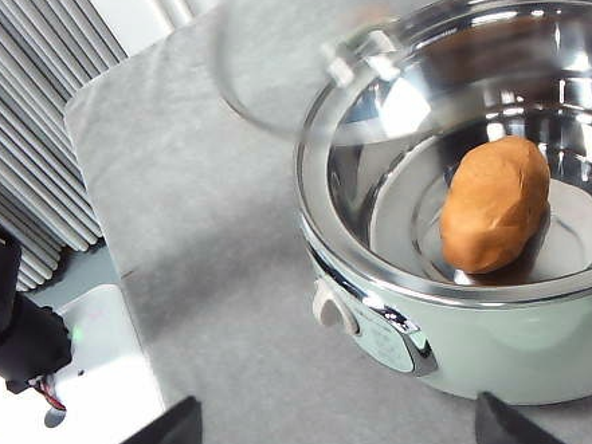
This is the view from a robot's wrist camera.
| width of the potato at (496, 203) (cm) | 5.9 |
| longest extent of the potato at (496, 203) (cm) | 8.7 |
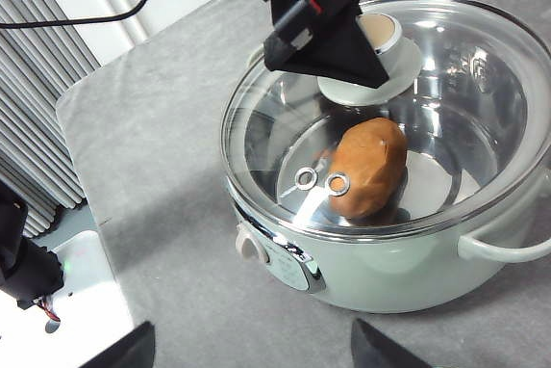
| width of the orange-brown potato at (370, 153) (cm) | 5.8 |
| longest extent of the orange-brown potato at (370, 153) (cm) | 8.7 |
